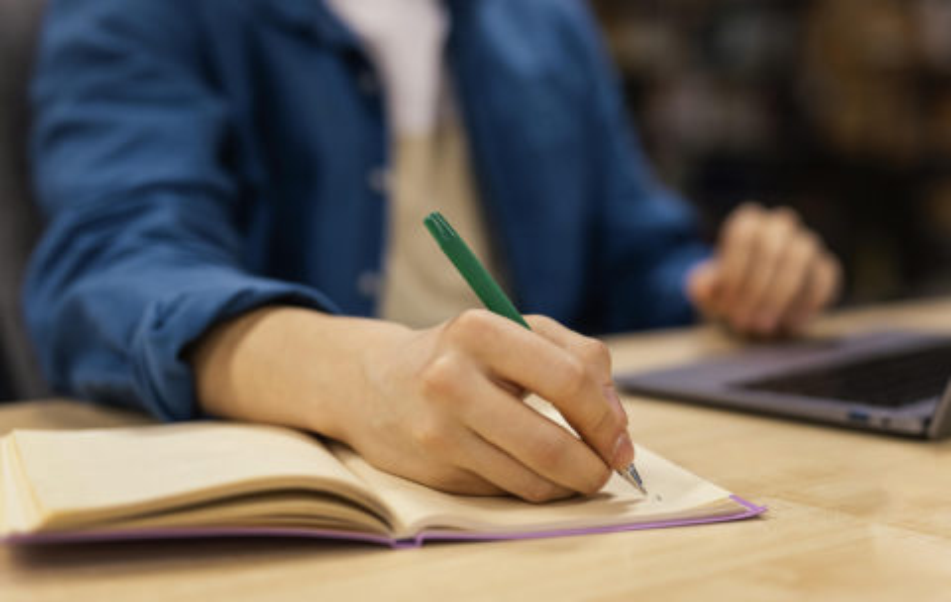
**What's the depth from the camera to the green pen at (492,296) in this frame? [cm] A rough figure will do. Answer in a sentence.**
Relative to the camera, the green pen at (492,296) sits at a depth of 58cm.

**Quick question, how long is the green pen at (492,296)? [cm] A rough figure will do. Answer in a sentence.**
Along its longest axis, the green pen at (492,296) measures 13cm.

